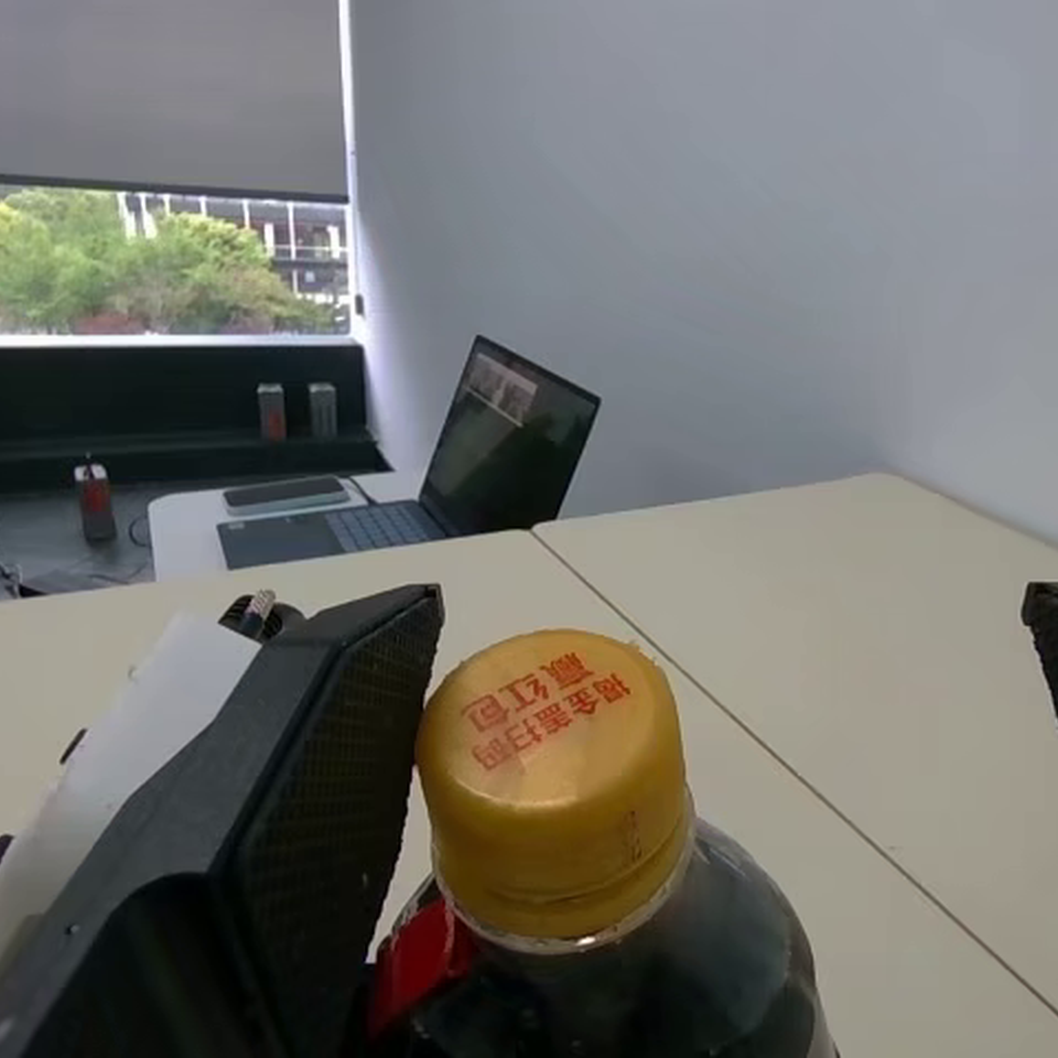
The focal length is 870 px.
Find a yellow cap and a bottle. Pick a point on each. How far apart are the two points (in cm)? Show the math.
Yellow cap: pixel (552, 770), depth ≈ 8.0 cm
Bottle: pixel (616, 931), depth ≈ 8.3 cm
Offset in the image plane ≈ 1.8 cm
Depth offset = 8.3 - 8.0 = 0.3 cm
Straight-line distance = sqrt(offset in the image plane^2 + depth offset^2) = sqrt(1.8^2 + 0.3^2) = 1.8 cm
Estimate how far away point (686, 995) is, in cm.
9.0
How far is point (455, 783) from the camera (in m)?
0.081
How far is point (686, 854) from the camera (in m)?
0.089
